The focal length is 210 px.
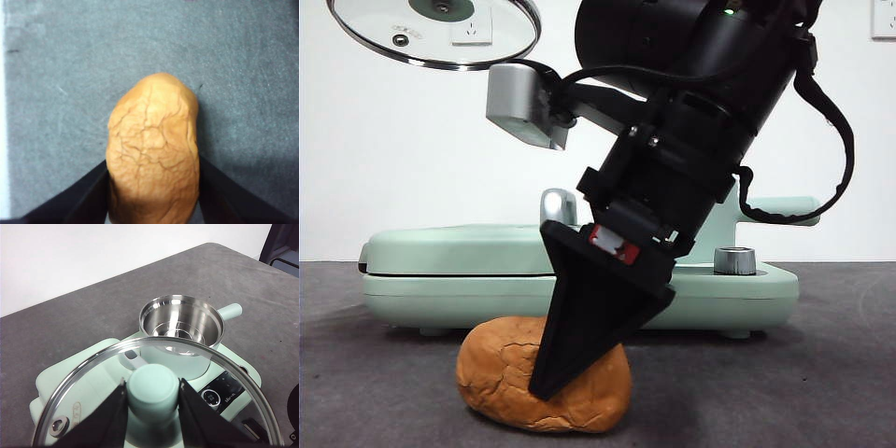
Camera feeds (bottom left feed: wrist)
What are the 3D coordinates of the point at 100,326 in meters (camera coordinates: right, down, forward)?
(-0.142, -0.026, 0.570)

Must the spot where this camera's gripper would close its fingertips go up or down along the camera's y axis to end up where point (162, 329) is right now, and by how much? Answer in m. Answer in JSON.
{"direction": "up", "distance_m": 0.045}

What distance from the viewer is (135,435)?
0.12 meters

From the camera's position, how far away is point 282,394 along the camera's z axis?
1.482 ft

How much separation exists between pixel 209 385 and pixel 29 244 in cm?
54.0

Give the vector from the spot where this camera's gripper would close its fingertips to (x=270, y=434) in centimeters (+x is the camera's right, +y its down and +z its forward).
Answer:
(7.3, 3.2, 1.0)

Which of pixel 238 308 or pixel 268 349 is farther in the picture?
pixel 268 349

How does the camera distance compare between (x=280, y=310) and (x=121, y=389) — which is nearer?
(x=121, y=389)

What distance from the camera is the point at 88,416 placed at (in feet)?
0.27

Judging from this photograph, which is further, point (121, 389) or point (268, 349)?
point (268, 349)

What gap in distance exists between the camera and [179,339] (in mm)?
198

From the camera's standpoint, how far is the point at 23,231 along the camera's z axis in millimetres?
506

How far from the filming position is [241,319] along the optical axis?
62.2cm

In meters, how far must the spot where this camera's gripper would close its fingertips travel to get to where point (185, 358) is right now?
0.23

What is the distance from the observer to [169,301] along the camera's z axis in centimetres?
44.1

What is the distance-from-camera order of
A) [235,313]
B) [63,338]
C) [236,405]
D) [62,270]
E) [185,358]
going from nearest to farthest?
[185,358] → [236,405] → [235,313] → [63,338] → [62,270]

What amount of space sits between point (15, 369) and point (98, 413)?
1.544 ft

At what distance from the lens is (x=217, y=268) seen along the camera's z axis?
82.2cm

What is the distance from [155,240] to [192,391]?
779 millimetres

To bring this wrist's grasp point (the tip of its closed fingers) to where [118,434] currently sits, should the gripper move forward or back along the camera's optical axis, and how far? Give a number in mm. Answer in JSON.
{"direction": "back", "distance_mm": 21}

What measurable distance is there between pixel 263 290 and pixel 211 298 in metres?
0.20

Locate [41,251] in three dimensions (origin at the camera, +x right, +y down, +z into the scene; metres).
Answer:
(-0.291, -0.221, 0.556)

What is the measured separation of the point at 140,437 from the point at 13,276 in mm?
593

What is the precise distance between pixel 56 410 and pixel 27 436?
0.29m

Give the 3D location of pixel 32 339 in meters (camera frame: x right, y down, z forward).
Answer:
(-0.297, 0.007, 0.526)

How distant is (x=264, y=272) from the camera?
0.82m

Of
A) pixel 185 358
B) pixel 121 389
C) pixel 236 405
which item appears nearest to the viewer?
pixel 121 389
